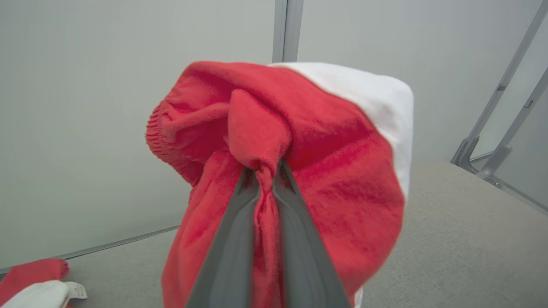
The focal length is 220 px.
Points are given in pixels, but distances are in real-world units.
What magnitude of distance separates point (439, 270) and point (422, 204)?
153 mm

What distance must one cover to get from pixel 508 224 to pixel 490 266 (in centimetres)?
15.0

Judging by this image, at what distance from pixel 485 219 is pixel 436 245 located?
0.531ft

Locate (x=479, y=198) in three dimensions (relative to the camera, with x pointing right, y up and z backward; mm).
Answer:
(470, -101, -481)

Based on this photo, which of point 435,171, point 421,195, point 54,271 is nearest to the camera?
point 54,271

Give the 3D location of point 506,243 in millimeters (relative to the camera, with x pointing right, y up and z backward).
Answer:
(428, -165, -379)

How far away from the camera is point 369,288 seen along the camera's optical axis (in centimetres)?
30.3

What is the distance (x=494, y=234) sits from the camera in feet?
1.297

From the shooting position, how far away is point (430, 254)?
353mm

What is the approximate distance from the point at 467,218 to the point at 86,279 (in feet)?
2.212

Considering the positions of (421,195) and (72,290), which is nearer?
(72,290)

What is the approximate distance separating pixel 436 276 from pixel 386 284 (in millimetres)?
87

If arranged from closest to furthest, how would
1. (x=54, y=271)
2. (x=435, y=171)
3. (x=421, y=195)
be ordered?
1. (x=54, y=271)
2. (x=421, y=195)
3. (x=435, y=171)

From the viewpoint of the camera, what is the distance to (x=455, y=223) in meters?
0.411

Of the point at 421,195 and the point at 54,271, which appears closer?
the point at 54,271

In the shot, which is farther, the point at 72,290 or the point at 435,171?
the point at 435,171

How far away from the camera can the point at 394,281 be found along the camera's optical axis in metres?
0.314

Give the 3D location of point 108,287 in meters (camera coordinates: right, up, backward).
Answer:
(-0.230, -0.187, -0.291)

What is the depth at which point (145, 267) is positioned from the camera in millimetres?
319

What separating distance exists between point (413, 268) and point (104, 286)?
0.454 m

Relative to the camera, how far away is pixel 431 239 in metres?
0.380

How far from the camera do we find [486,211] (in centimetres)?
44.5

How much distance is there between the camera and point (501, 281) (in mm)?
322
